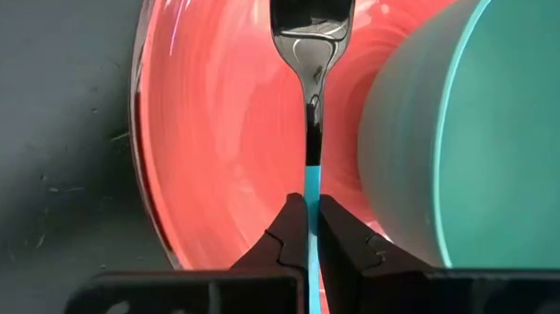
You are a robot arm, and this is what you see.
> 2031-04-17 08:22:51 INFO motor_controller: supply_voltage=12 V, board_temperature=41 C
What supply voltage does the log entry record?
The log entry records a supply voltage of 12 V.
> At what distance from the camera does point (359, 23) appear?
6.3 inches.
> What depth does the camera see the fork near (308, 99) at?
3.7 inches.
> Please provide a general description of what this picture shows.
The picture shows a close view of black gripper fingers at a metal fork with a light blue handle, above a red plate on which a pale green cup or bowl rests, with a dark, scratched surface beneath.
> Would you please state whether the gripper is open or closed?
Closed around the fork's handle.
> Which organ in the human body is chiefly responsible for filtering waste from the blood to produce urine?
The kidneys filter waste from the blood to produce urine.
